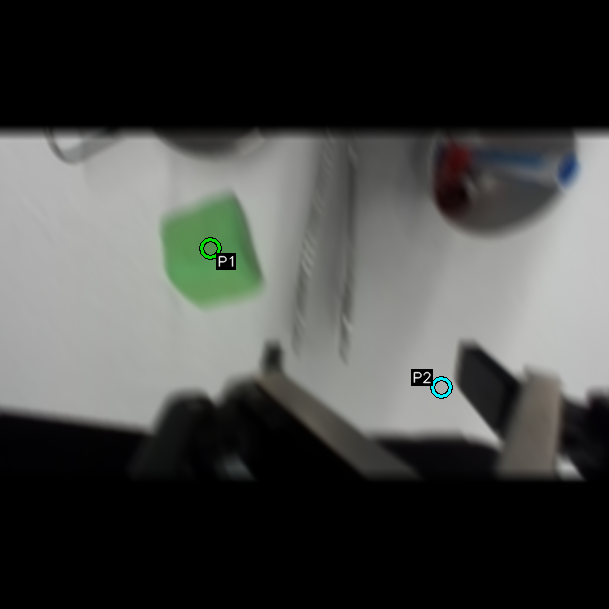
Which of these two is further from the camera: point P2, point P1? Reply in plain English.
Point P2 is farther.
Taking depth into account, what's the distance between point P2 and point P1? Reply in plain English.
Roughly 12.3 inches in a straight line.
